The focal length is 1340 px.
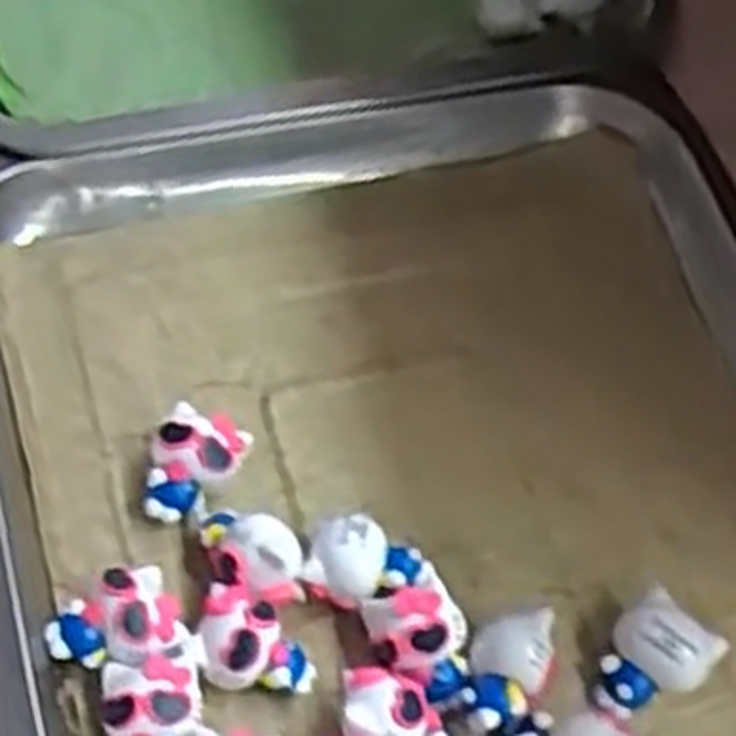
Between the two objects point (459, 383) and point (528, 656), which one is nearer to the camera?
point (528, 656)

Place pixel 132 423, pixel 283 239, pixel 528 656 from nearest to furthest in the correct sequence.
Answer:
pixel 528 656, pixel 132 423, pixel 283 239

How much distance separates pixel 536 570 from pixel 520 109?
0.545 ft

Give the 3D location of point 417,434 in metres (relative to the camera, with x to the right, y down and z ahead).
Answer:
(0.015, 0.020, 0.411)

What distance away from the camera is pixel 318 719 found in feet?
1.174

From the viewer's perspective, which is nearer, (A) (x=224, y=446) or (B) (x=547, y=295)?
(A) (x=224, y=446)

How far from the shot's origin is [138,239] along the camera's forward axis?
17.12 inches

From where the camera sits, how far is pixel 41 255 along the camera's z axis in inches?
16.80

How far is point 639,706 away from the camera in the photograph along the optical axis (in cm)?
36.8

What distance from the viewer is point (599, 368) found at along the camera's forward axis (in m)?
0.433

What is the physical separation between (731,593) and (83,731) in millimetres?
187

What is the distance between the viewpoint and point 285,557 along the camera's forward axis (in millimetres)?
358

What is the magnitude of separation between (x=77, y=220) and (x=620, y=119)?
7.30 inches

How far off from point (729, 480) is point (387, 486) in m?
0.101

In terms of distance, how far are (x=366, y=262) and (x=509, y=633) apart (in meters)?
0.140

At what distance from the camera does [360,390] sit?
0.418 metres

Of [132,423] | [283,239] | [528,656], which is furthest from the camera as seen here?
[283,239]

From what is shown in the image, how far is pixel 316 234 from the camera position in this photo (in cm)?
44.5

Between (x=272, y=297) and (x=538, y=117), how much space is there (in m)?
0.115

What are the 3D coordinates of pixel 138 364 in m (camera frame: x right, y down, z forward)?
(-0.071, -0.001, 0.411)

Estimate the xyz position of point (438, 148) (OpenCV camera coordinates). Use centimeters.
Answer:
(2.3, -7.4, 46.9)

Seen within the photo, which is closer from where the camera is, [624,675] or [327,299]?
[624,675]

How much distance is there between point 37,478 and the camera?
383mm
